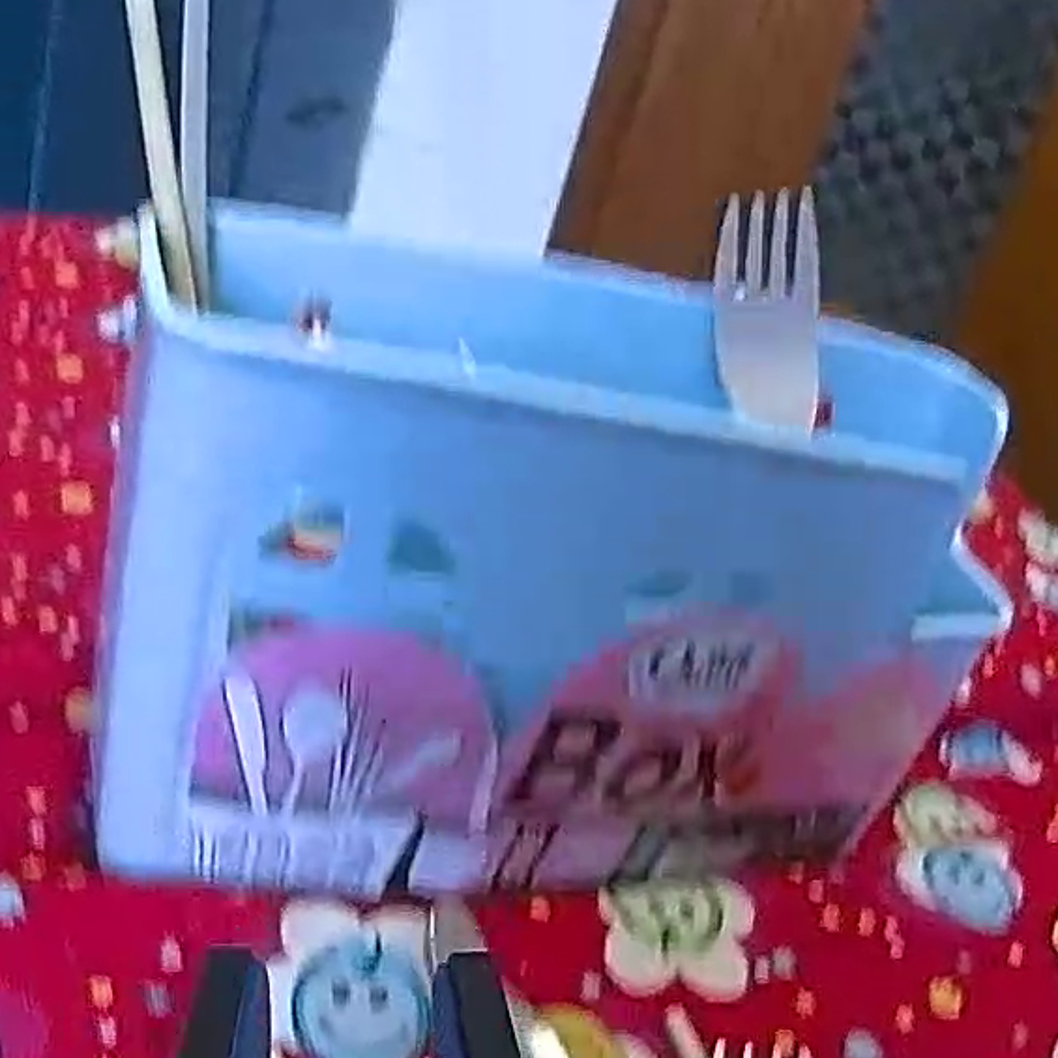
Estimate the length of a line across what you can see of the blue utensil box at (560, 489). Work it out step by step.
True size ≈ 12.7 cm
Edge pixels: (529, 888), (579, 263)
Size in pixels = √((579 − 529)² + (888 − 263)²) = 627 px
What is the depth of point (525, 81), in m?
1.377
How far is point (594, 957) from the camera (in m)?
0.227
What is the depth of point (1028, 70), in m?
1.102
